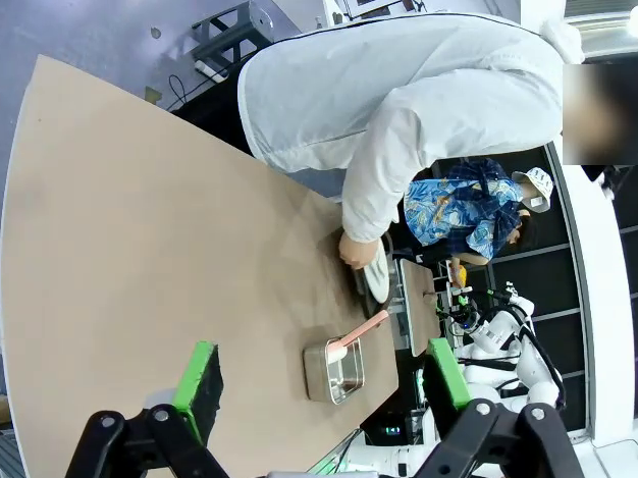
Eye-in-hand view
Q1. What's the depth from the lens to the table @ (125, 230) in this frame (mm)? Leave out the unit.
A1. 381

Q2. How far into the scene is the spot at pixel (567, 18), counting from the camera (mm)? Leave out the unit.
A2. 3321

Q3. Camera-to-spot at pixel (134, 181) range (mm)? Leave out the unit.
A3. 403

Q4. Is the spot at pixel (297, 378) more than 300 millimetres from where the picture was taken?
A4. Yes.

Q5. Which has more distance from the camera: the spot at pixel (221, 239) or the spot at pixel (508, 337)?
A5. spot at pixel (508, 337)

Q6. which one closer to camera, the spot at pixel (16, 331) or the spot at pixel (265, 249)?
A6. spot at pixel (16, 331)

